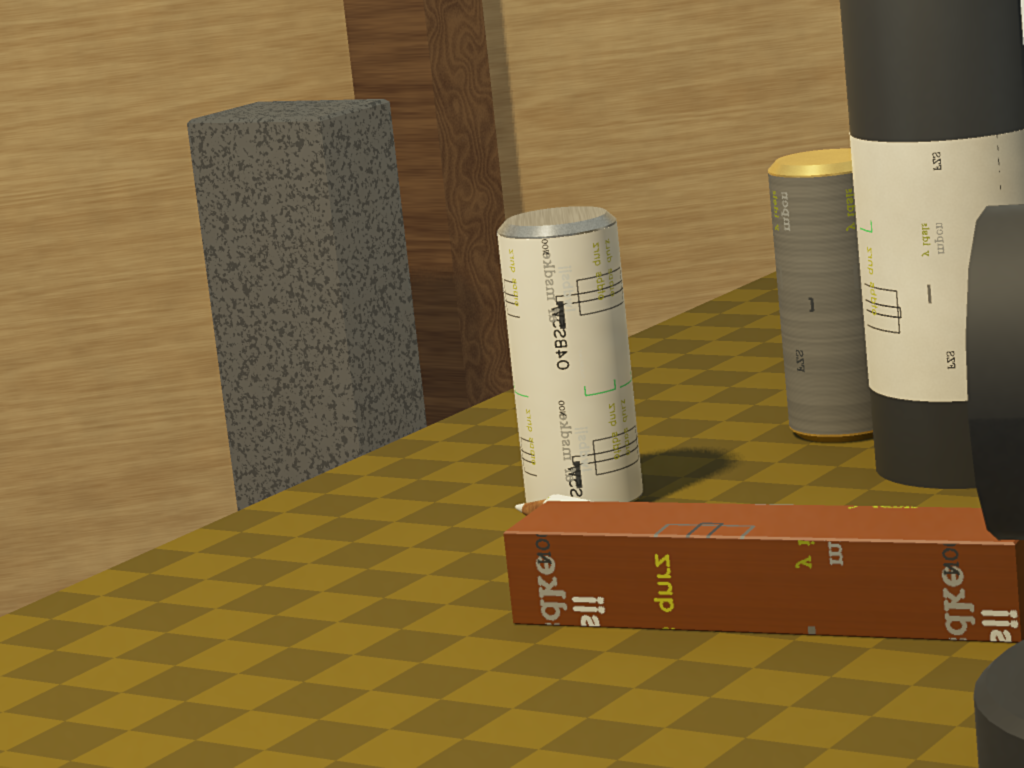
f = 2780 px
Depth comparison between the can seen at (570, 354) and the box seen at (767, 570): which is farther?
Of the can seen at (570, 354) and the box seen at (767, 570), the more remote from the camera is the can.
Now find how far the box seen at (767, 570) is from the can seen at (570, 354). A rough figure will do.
The distance separating the can seen at (570, 354) and the box seen at (767, 570) is roughly 0.2m.
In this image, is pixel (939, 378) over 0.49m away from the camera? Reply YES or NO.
YES.
